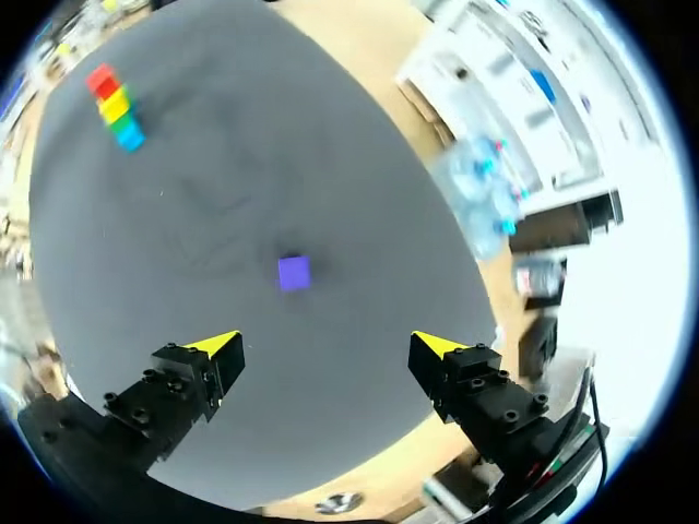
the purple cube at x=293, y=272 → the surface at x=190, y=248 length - 12.3 cm
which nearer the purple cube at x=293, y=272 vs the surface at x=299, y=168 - the purple cube at x=293, y=272
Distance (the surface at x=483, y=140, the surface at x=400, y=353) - 114.1 cm
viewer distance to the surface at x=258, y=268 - 23.9 cm
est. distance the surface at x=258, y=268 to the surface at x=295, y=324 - 7.4 cm
